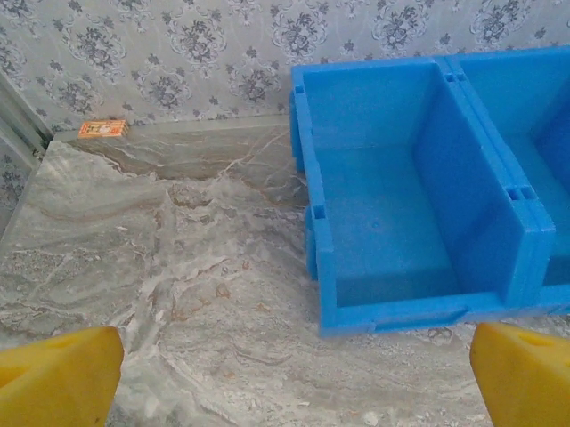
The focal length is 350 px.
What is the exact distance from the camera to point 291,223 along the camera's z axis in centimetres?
37.4

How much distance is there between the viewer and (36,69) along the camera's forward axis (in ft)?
1.350

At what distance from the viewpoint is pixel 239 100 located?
0.465 meters

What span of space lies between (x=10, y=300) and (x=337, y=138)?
37.9 cm

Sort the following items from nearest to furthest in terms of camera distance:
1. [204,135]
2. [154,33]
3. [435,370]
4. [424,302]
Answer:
[424,302]
[435,370]
[154,33]
[204,135]

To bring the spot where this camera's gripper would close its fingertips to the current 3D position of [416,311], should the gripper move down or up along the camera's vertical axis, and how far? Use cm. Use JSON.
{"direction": "down", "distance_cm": 3.9}

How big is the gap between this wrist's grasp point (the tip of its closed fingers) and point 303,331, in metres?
0.231

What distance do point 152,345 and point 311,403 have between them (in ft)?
0.482

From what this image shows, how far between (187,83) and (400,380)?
405 mm

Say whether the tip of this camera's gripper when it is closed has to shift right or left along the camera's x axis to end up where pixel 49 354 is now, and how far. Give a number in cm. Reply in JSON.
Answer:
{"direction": "left", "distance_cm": 5.3}

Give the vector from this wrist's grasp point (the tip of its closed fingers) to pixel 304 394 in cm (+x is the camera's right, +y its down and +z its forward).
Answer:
(1.1, 11.3, 19.2)

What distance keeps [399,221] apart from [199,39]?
30.1 cm

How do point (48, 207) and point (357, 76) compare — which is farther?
point (48, 207)

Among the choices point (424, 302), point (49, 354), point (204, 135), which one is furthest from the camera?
point (204, 135)

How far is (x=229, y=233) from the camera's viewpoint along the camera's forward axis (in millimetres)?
370

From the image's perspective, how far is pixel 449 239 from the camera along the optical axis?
0.342 m

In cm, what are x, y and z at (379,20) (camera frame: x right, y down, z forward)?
(10.2, -21.8, 39.1)

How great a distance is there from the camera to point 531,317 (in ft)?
1.021

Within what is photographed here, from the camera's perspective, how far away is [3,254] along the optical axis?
1.196 ft

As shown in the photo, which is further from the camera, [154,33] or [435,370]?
[154,33]

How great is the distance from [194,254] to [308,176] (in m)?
0.160

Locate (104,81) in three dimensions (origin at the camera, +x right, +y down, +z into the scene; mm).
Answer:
(-229, -165, 429)

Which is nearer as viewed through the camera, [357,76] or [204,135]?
[357,76]

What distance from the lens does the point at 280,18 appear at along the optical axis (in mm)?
380

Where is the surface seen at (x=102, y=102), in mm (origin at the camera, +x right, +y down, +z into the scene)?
(-245, -146, 455)

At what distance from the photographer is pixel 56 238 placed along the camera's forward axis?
372 millimetres

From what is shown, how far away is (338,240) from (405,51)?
0.253 m
